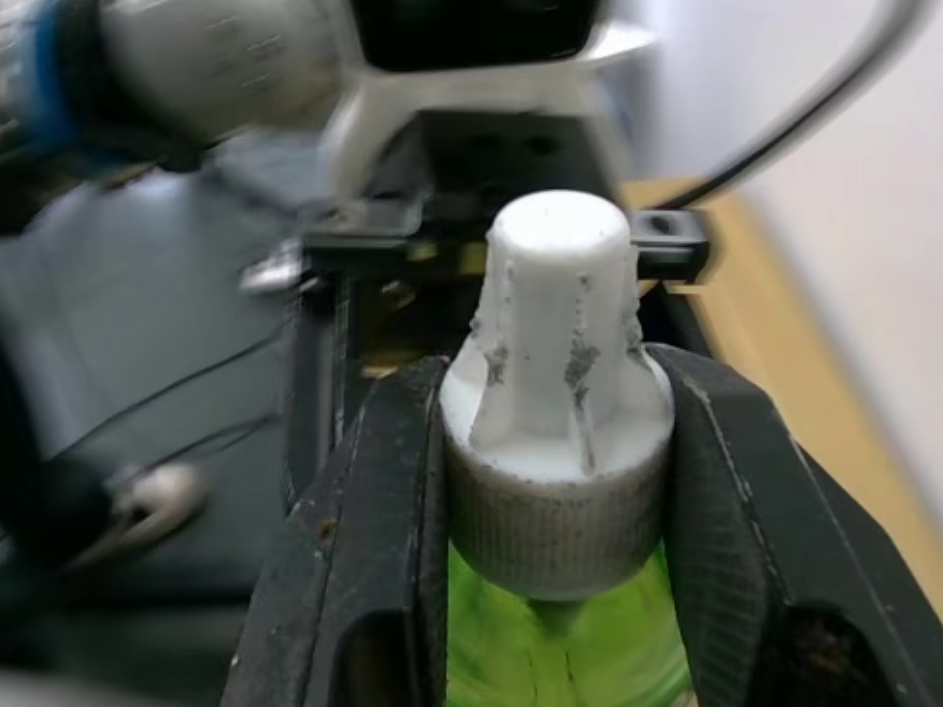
the bottle located at <536, 547> camera range:
7.9 centimetres
the white cap located at <553, 395> width across:
2.5 centimetres
the white cap located at <553, 395> distance from viewpoint:
7.7 centimetres
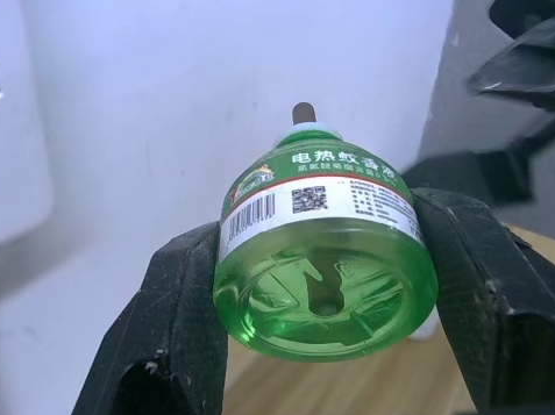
the green bottle located at <325, 276> camera range:
8.5 centimetres
the green bottle located at <325, 276> width across:
4.8 centimetres
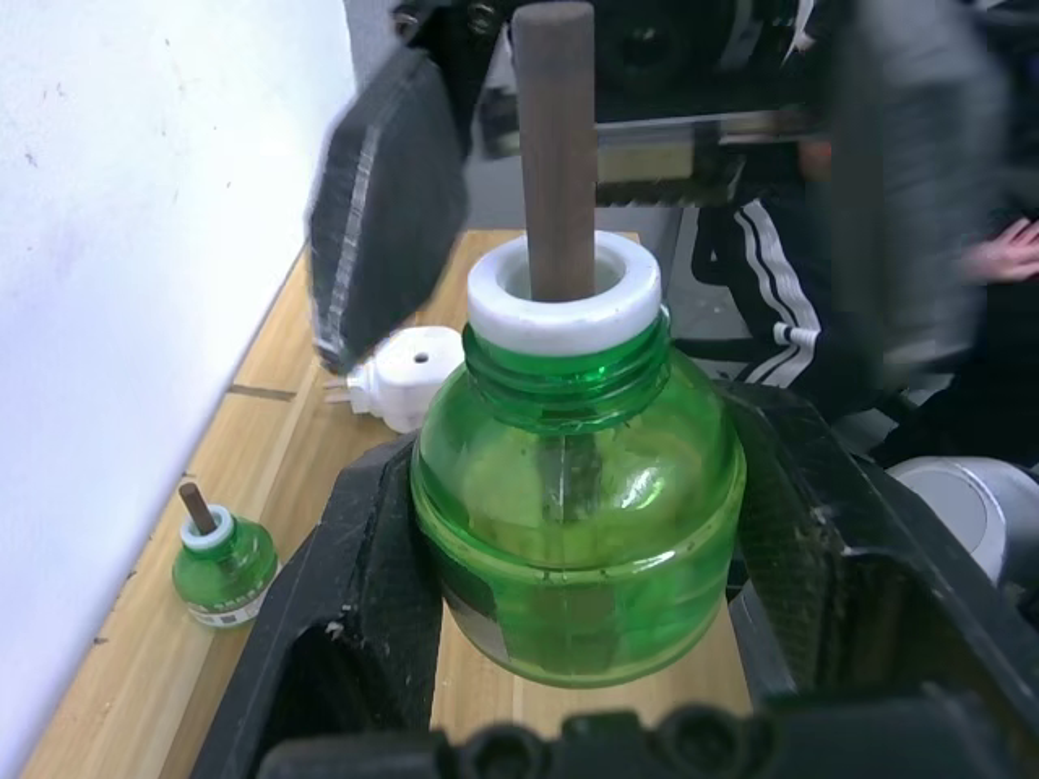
the white cap located at <590, 325> camera range:
6.5 centimetres
the bottle located at <578, 469> width across:
4.0 centimetres
